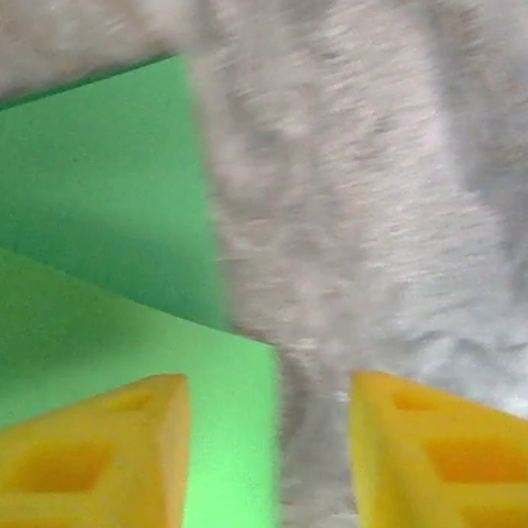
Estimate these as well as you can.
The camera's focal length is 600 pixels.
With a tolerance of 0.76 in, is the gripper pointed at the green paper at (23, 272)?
Nope.

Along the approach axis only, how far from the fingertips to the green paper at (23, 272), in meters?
0.011 m.

